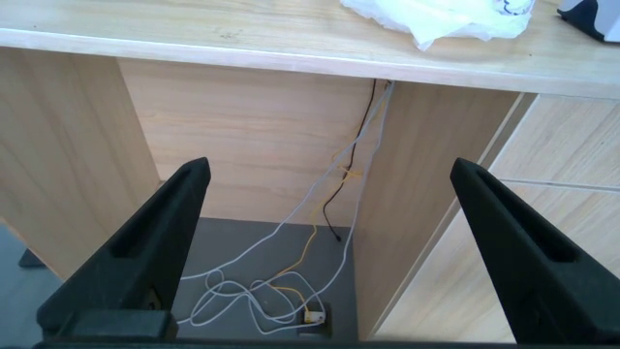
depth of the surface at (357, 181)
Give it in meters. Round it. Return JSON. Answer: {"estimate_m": 1.17}
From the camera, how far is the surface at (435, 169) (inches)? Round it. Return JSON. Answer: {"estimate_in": 24}
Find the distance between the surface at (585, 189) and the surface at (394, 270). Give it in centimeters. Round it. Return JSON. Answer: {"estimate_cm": 46}
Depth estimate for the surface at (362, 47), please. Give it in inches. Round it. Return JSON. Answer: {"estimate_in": 14}
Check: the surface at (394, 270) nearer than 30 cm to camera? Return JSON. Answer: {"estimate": false}
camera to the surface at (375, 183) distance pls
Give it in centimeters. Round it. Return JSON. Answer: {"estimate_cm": 103}
